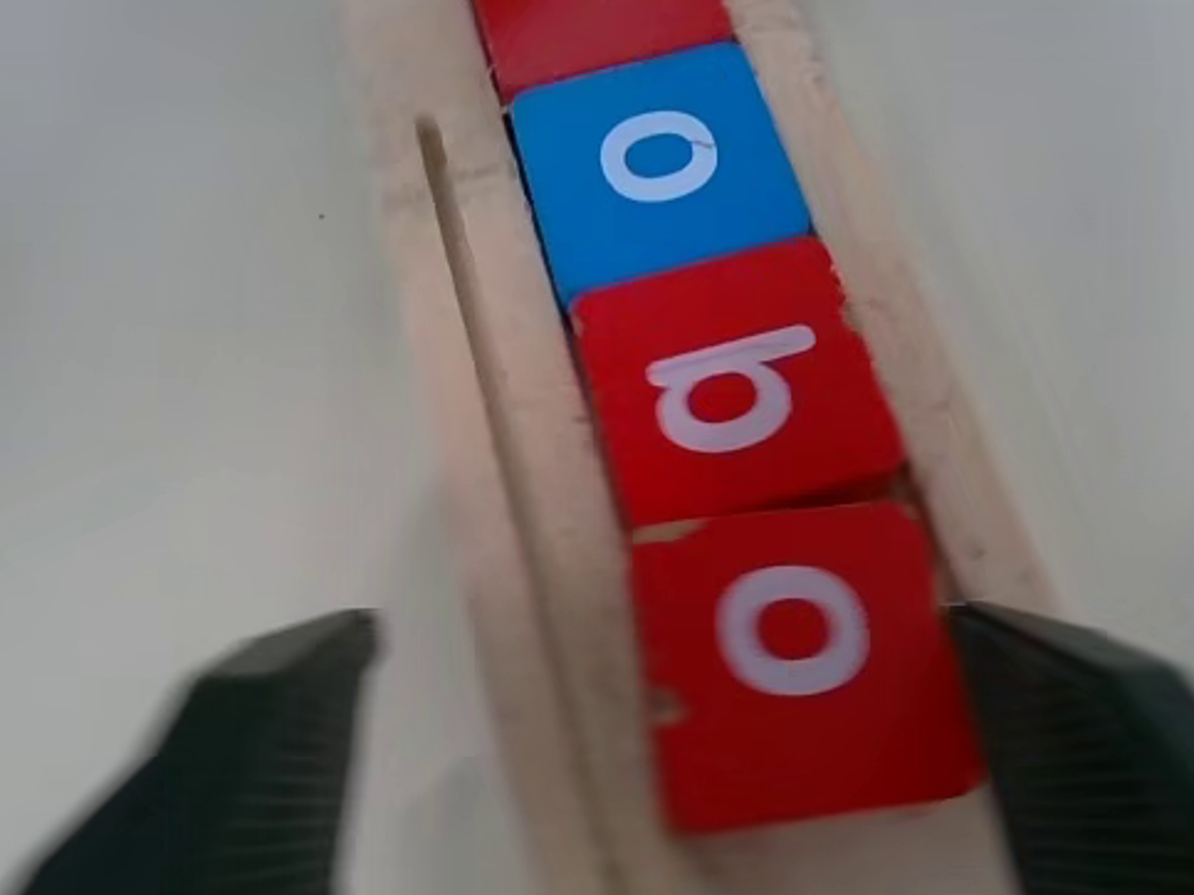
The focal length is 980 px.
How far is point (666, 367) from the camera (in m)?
0.11
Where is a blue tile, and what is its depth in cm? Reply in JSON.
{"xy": [658, 169], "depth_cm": 12.1}
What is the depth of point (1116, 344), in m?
0.13
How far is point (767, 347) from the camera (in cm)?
11.2
